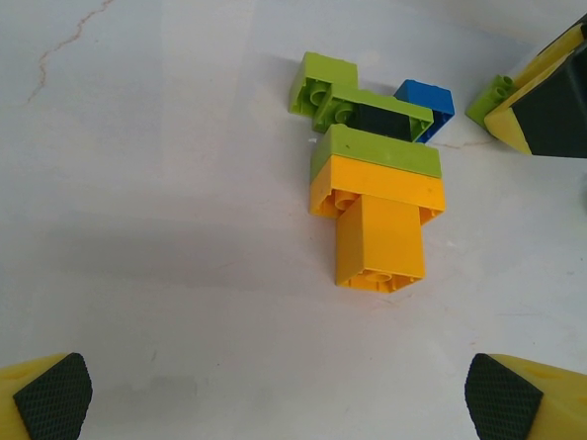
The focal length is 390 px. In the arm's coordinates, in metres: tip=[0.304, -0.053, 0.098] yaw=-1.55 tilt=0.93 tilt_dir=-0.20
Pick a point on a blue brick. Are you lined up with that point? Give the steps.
Blue brick: pixel (429, 99)
Going straight down, the gripper lands at: (225, 391)
Gap right in the image ≈ 0.108 m
Gap up in the image ≈ 0.157 m
Image right, in the arm's axes = (cos(yaw), sin(yaw)) = (cos(-1.55), sin(-1.55)) = (0.021, -1.000)
Image up, in the arm's axes = (-sin(yaw), cos(yaw)) = (1.000, 0.021)
Move = gap right × image right + gap up × image up = 0.108 × (0.021, -1.000) + 0.157 × (1.000, 0.021) = (0.159, -0.105) m
Goal = tip + move = (0.304, -0.053) + (0.159, -0.105) = (0.463, -0.158) m
Length of the move = √(0.159² + (-0.105)²) = 0.191 m
Lined up (within 0.02 m)? 0.191 ≥ 0.02, so no
